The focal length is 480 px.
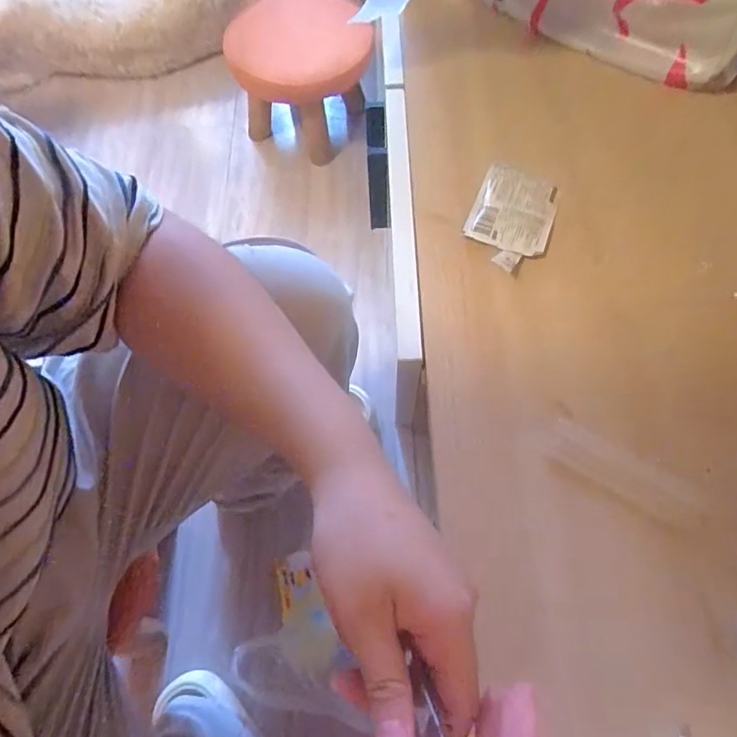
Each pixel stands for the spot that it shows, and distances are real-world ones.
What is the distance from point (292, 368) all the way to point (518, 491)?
0.168 m

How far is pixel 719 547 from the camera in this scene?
0.282 meters

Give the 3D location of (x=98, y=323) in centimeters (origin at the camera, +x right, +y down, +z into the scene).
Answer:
(-16.3, -2.7, 29.1)

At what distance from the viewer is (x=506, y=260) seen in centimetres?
37.1

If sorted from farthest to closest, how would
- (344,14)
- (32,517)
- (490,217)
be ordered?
1. (344,14)
2. (490,217)
3. (32,517)

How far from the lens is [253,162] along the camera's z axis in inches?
45.64

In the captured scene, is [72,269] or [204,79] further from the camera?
[204,79]

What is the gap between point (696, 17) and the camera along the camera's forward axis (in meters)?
0.404

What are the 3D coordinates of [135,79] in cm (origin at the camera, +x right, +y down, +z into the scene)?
(-57.0, -70.7, 117.9)

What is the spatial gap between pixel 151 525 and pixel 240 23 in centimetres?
112.8

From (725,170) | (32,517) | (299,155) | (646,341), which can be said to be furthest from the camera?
(299,155)

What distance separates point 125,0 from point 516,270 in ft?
4.123

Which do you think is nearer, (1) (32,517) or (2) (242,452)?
(1) (32,517)

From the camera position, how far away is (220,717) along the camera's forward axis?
1.961ft

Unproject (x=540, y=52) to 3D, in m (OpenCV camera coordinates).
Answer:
(0.174, -0.320, 0.488)

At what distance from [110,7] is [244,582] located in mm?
1282

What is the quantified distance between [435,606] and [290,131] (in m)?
1.123

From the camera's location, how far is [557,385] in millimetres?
332

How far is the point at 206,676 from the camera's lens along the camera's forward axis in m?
0.651

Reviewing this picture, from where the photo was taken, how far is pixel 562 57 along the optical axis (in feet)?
1.589

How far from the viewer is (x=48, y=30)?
109.8 centimetres

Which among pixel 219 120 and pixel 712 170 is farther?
pixel 219 120

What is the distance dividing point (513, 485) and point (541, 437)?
0.037 m
